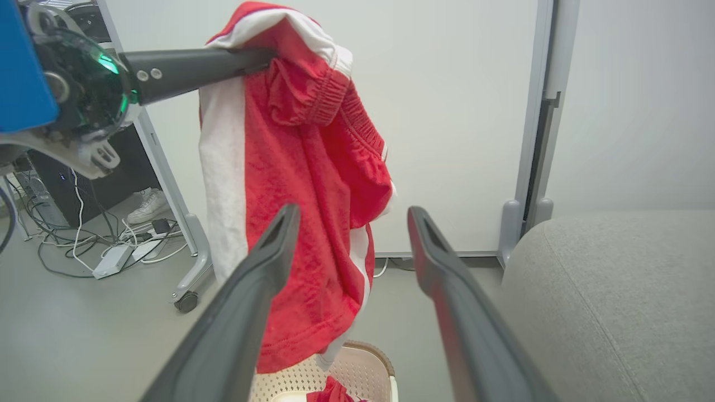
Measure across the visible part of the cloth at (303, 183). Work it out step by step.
True span ≈ 11.8 cm
Endpoints: (207, 193), (388, 175)
Span in pixels = √((388 - 207)² + (193 - 175)²) = 182 px
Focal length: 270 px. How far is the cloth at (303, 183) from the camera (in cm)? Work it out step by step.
Distance = focal length · true span / span in pixels = 270 · 11.8 / 182 = 17.5 cm
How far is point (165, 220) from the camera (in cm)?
124.0
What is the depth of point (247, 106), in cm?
16.1
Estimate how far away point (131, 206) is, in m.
1.504
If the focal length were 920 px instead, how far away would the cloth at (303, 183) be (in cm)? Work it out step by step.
Distance = focal length · true span / span in pixels = 920 · 11.8 / 182 = 59.6 cm
